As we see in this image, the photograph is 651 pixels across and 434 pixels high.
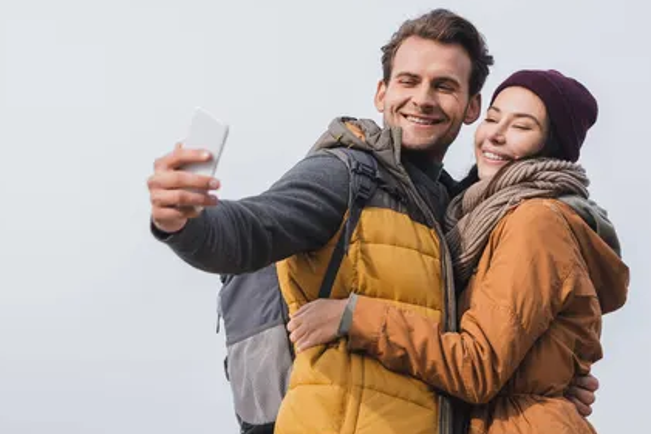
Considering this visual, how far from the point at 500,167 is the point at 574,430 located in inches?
39.2

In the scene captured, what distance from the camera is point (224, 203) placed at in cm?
349

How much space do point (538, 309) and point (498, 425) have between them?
390mm

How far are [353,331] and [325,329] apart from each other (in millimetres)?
86

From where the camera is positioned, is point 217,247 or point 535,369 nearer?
point 217,247

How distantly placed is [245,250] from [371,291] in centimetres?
63

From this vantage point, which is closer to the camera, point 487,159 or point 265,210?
point 265,210

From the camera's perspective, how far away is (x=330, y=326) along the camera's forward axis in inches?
155

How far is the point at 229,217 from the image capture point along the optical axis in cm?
346

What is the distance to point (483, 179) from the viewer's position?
4531 millimetres

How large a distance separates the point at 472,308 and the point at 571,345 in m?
0.40

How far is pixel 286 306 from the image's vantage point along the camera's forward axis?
4229 mm

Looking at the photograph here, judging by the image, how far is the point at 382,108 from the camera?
4.90m

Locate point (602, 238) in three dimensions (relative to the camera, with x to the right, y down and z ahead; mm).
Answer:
(956, 75, 4493)

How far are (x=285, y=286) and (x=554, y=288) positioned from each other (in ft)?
2.83

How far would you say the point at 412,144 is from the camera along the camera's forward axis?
461 cm

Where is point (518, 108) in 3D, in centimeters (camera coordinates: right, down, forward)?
(69, -39, 466)

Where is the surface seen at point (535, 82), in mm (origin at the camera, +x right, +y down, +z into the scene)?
(758, -485, 4680)

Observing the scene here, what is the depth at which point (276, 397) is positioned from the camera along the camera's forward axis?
4.15 m

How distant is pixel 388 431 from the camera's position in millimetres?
3902
